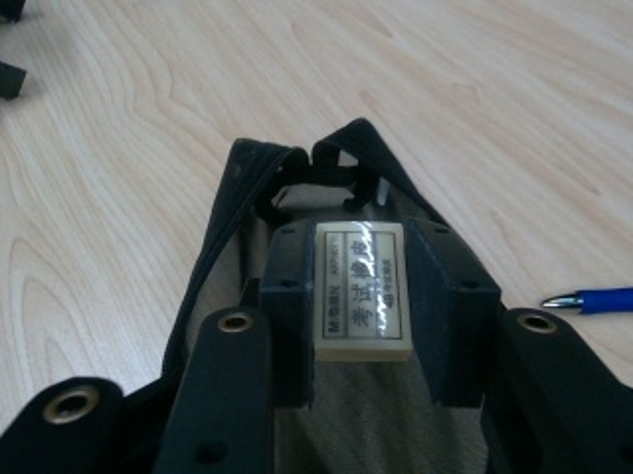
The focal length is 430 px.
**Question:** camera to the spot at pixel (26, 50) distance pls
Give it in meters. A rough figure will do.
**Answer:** 0.32 m

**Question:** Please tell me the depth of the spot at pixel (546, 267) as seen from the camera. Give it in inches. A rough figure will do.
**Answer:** 9 in

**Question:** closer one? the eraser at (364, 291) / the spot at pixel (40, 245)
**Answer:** The eraser at (364, 291)

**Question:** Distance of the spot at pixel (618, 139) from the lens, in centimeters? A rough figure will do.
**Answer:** 26 cm

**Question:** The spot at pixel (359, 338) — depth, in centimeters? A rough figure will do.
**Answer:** 9 cm

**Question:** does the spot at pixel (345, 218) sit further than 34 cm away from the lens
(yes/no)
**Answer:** No

